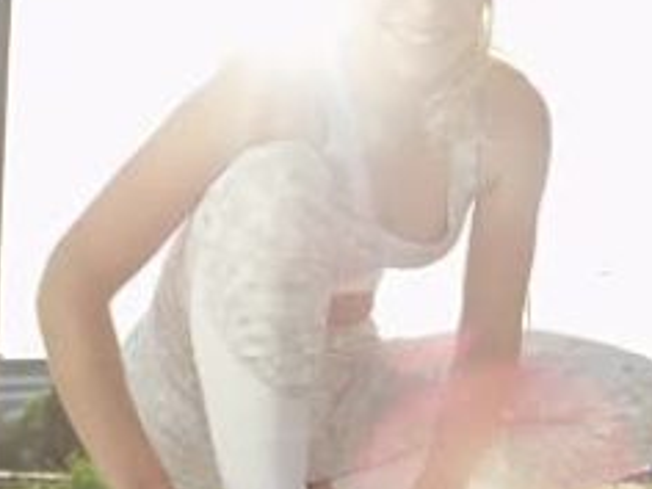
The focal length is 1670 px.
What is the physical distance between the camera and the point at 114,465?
2.22 meters

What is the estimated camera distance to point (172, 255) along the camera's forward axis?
261 centimetres

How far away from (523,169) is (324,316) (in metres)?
0.38

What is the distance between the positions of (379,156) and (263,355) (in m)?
0.34

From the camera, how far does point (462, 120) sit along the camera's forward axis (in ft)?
8.00

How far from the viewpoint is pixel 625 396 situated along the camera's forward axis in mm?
2754

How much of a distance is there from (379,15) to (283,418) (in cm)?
58

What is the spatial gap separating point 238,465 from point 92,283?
0.32m

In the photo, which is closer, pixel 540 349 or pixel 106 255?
pixel 106 255

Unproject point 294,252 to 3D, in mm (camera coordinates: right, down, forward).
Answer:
(-44, 12, 2332)

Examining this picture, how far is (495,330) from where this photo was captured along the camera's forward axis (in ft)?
7.98

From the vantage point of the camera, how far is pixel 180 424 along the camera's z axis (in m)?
2.68

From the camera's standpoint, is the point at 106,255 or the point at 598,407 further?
the point at 598,407

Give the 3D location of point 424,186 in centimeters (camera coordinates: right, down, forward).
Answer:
(15, -9, 246)

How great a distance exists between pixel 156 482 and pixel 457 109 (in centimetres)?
70

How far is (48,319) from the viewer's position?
2296 millimetres

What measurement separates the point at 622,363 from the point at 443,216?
1.63ft

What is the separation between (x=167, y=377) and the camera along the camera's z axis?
8.71 ft

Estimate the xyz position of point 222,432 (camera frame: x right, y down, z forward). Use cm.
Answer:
(-15, 26, 235)

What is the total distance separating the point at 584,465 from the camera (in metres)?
2.76
